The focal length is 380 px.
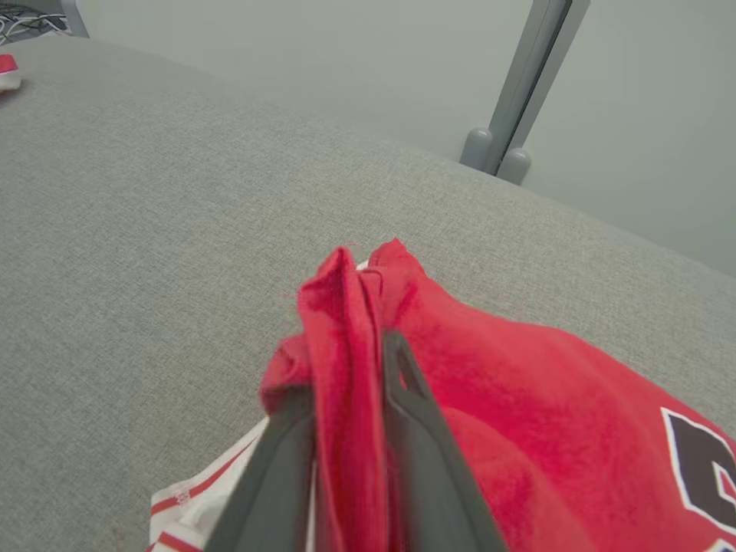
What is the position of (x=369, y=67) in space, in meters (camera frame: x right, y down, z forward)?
(0.002, -0.321, 0.609)

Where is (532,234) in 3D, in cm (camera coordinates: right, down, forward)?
(11.5, -2.8, 27.3)

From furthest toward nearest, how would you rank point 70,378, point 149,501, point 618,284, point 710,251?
point 710,251
point 618,284
point 70,378
point 149,501

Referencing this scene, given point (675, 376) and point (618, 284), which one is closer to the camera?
point (675, 376)

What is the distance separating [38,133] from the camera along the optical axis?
0.938ft

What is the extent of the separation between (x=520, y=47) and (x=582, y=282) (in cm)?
38.8

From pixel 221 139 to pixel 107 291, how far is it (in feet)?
0.524

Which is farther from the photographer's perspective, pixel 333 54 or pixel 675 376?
pixel 333 54

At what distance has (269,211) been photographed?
24.9 centimetres

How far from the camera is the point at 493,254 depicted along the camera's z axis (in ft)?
0.821

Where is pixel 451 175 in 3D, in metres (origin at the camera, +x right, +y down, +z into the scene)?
(0.066, -0.081, 0.315)

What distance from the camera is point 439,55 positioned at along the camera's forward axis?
55.1cm

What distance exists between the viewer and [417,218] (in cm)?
26.5

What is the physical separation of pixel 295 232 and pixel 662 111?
47.0 centimetres

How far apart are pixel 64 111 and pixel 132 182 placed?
0.430ft

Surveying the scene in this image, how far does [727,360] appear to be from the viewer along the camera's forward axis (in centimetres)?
22.3

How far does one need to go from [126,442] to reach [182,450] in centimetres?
2.5

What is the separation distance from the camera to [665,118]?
1.498 ft

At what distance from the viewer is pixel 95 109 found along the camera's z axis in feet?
1.039

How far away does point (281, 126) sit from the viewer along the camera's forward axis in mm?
330

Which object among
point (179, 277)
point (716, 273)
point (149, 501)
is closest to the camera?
point (149, 501)

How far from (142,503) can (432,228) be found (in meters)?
0.219

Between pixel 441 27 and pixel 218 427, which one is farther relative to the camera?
pixel 441 27
